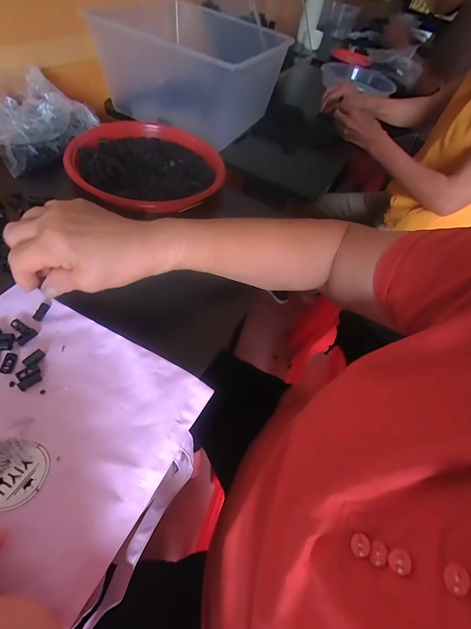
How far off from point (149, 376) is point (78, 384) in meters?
0.065

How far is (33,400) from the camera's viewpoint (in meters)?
0.257

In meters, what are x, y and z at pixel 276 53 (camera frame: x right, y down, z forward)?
(0.084, -0.529, 0.591)

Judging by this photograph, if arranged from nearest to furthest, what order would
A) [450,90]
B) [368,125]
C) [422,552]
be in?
[422,552] < [368,125] < [450,90]

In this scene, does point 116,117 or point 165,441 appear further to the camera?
point 116,117

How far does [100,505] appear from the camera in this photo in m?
0.224

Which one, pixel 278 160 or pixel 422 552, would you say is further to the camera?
pixel 278 160

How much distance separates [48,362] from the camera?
0.914ft

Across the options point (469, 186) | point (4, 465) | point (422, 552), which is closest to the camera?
point (422, 552)

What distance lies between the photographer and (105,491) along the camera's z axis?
0.228 metres

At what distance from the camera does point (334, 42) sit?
1324mm

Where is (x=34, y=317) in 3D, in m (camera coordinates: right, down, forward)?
(-0.207, 0.003, 0.301)

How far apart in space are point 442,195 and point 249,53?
52.0 centimetres

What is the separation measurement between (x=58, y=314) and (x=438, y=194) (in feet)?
2.385

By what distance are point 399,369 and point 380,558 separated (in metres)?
0.122

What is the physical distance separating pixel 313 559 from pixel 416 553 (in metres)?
0.061

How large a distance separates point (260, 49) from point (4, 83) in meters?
0.487

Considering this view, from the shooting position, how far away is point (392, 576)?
0.157 m

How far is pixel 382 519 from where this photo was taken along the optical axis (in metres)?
0.180

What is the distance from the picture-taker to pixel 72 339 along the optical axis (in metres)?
0.294

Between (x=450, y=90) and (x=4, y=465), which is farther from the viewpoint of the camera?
(x=450, y=90)

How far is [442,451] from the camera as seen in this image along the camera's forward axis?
0.552 feet

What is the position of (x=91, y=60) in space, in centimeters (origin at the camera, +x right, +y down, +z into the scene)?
(-25.2, -44.4, 51.0)
